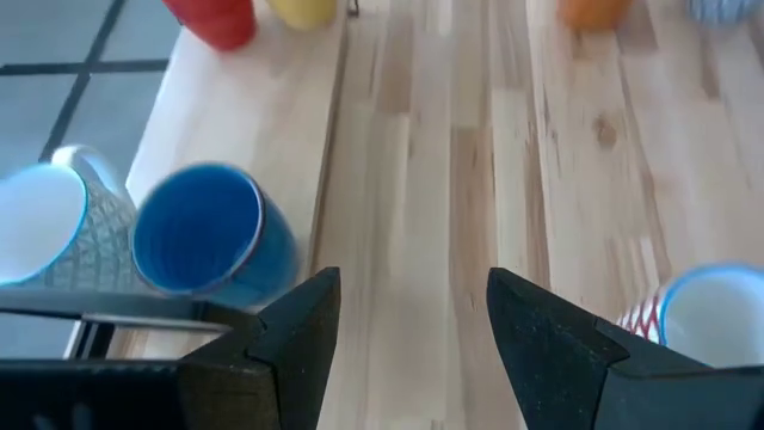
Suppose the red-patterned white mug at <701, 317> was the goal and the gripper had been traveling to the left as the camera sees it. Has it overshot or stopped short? Overshot.
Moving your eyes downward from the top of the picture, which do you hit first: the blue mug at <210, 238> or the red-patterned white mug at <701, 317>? The blue mug.
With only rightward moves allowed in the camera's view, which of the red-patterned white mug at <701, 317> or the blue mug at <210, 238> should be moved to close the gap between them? The blue mug.
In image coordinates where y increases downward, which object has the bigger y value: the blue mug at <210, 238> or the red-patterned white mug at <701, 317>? The red-patterned white mug.
